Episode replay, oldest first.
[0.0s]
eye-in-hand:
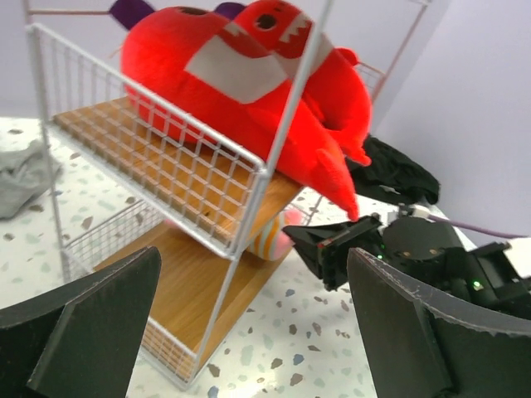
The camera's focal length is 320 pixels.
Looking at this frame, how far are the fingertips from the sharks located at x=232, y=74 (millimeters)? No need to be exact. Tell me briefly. 139 millimetres away.
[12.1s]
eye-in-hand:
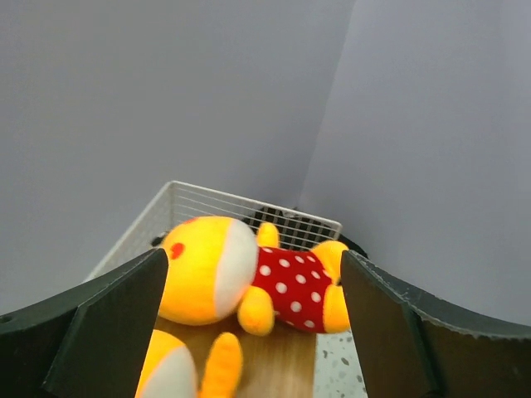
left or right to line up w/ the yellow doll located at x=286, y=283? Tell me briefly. My answer: right.
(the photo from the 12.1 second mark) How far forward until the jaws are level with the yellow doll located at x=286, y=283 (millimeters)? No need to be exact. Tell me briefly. 53 millimetres from the fingertips.
